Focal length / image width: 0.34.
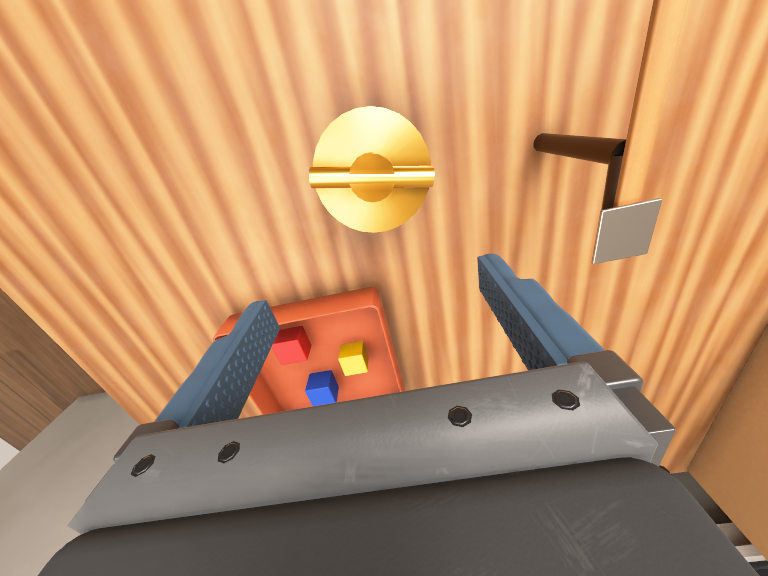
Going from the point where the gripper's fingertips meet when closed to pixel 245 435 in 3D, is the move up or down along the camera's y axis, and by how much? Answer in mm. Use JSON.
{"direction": "down", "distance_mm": 30}

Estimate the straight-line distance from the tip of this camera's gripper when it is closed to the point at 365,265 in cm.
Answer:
22.8

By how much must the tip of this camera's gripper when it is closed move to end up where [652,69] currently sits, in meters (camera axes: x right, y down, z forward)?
(0.163, -0.131, 0.015)

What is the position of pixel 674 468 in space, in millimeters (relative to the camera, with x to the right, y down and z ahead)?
(640, 398, 640)

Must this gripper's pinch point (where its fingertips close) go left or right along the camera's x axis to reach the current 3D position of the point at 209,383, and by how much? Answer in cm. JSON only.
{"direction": "left", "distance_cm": 5.7}

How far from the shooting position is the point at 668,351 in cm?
46.6

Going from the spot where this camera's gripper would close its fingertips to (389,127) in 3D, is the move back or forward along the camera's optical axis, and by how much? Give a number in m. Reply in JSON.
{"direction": "forward", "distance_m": 0.063}

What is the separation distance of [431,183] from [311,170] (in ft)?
0.305

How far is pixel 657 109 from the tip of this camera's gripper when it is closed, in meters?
0.211

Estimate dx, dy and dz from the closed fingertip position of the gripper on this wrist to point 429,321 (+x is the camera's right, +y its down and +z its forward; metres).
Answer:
(0.073, 0.046, 0.273)

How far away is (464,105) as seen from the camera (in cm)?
29.3

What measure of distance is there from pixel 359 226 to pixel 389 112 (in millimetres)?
90

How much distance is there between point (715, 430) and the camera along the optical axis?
556mm

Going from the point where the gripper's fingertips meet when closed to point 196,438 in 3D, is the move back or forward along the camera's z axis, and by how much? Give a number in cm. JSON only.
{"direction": "back", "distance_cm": 8.6}

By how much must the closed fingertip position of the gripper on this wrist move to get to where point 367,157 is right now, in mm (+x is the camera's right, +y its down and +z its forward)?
(-6, -100, 62)

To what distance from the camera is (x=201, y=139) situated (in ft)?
0.996

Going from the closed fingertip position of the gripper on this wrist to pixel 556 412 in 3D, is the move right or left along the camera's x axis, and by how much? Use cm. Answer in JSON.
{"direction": "right", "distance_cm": 3.9}

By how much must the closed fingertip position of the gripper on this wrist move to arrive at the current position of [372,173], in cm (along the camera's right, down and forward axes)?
(-0.3, -9.1, 6.7)

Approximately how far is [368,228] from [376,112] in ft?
0.290

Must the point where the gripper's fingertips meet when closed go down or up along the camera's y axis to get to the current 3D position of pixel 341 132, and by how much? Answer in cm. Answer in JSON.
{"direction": "up", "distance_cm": 12.1}
